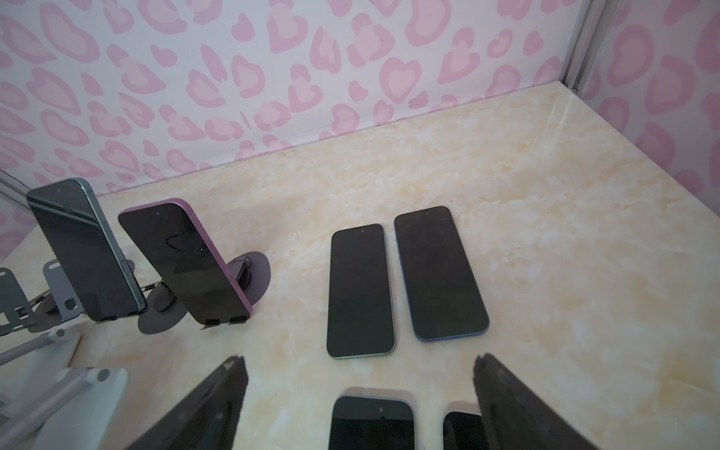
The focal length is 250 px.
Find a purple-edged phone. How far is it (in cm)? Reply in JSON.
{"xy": [163, 227], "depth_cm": 23.0}
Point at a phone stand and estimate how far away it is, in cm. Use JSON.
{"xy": [248, 267], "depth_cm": 34.6}
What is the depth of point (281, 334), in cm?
28.2
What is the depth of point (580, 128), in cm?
35.5
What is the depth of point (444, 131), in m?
0.423
